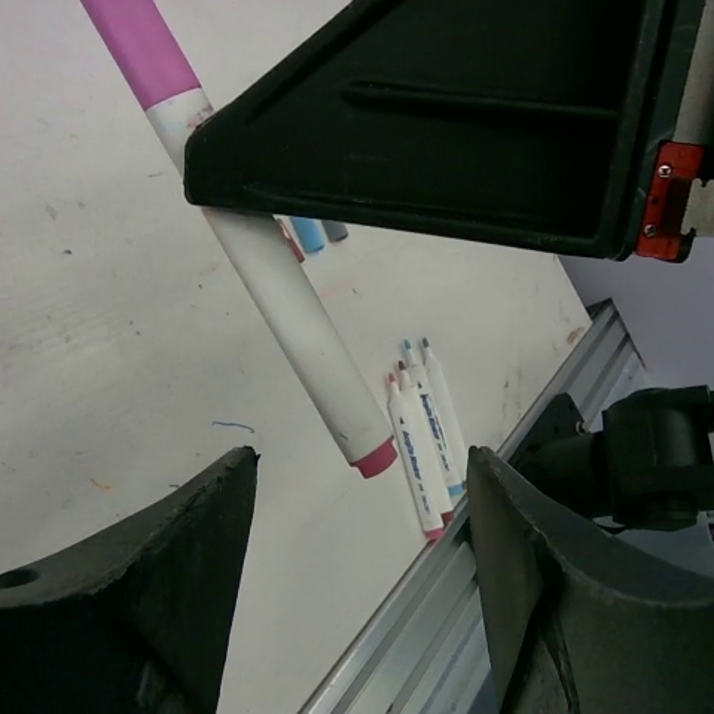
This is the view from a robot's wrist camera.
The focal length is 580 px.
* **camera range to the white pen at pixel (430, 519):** 37.3 cm
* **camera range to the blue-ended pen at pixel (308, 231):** 37.2 cm
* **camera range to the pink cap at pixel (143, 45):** 10.6 cm
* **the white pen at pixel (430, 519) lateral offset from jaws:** right 2.7 cm
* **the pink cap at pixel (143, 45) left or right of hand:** left
